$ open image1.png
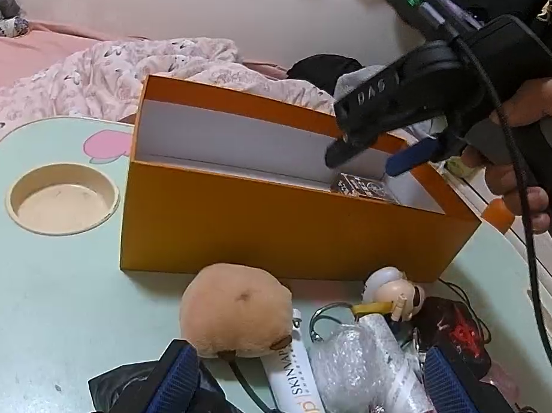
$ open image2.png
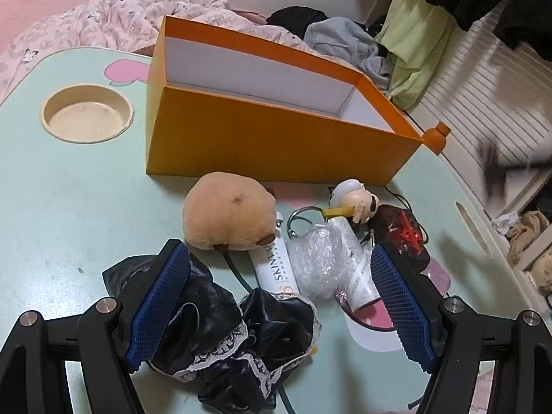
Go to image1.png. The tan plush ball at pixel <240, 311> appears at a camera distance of 0.156 metres.
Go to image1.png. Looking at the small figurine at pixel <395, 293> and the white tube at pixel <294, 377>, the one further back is the small figurine.
